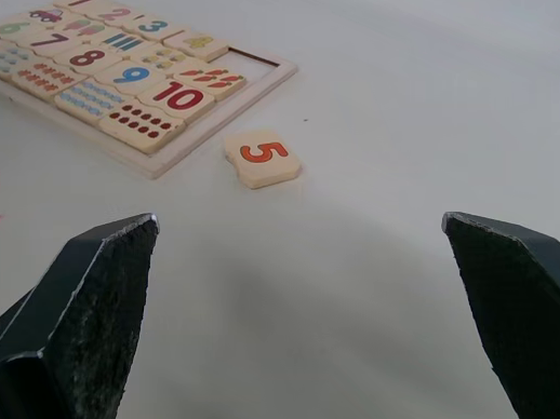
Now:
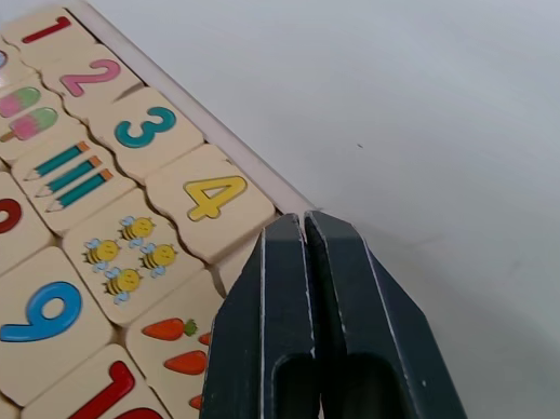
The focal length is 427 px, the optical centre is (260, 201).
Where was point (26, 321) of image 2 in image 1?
[124, 77]
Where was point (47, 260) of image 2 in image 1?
[125, 63]
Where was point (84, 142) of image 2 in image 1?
[123, 33]
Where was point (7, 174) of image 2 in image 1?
[88, 44]
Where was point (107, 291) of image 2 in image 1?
[158, 67]
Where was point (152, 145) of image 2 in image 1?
[160, 31]
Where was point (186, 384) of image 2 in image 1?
[205, 83]
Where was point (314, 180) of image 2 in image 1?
[239, 40]
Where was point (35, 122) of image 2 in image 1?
[92, 29]
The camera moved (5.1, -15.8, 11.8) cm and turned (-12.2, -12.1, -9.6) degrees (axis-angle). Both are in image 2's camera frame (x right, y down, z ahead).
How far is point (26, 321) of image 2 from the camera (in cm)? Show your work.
Same point in image 1: (124, 77)
Lens distortion: small
Corrected for the turn = (124, 77) rotated by (12.2, 12.1, 9.6) degrees = (242, -37)
Parallax in y = -37 - 321 = -358 px
Pixels from centre = -37 - 201 = -238 px
Depth = (focal length * move down - pixels from centre * move ahead) / parallax = (427 * (-15.8) - (-238) * 11.8) / (-358) = (-6746.6 - (-2808.4)) / (-358) = -3938.2 / (-358) = 11.0 cm
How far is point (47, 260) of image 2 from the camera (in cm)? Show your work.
Same point in image 1: (125, 63)
Lens distortion: small
Corrected for the turn = (125, 63) rotated by (12.2, 12.1, 9.6) degrees = (245, -54)
Parallax in y = -54 - 260 = -314 px
Pixels from centre = -54 - 201 = -255 px
Depth = (focal length * move down - pixels from centre * move ahead) / parallax = (427 * (-15.8) - (-255) * 11.8) / (-314) = (-6746.6 - (-3009)) / (-314) = -3737.6 / (-314) = 11.9 cm
